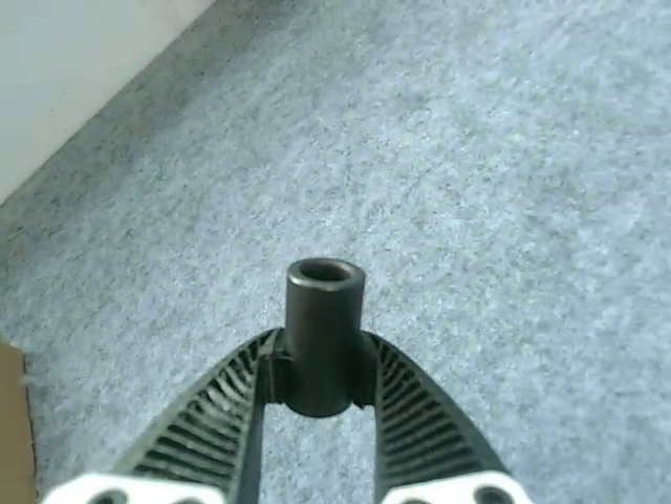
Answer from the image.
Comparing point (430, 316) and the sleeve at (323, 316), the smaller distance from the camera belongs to the sleeve at (323, 316).
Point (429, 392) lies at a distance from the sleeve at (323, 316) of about 2.7 centimetres.
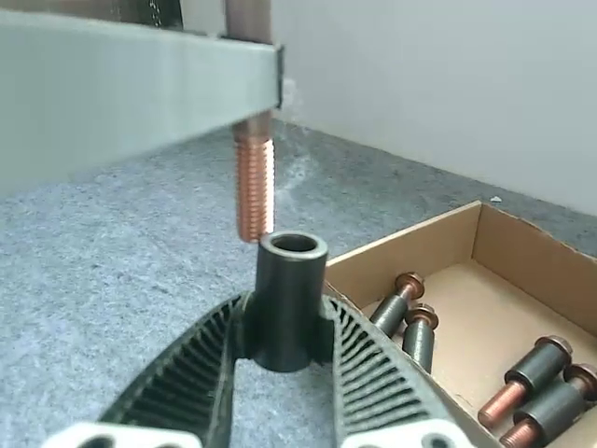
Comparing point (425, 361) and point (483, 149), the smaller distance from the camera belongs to point (425, 361).
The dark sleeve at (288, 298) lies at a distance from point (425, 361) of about 16.0 centimetres.
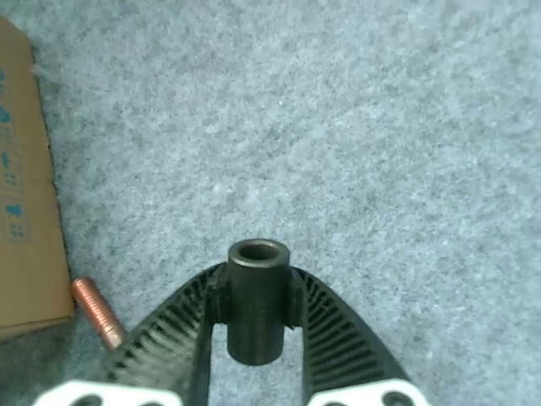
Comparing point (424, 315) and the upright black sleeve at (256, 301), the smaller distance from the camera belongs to the upright black sleeve at (256, 301).
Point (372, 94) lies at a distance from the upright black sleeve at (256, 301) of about 10.6 centimetres.
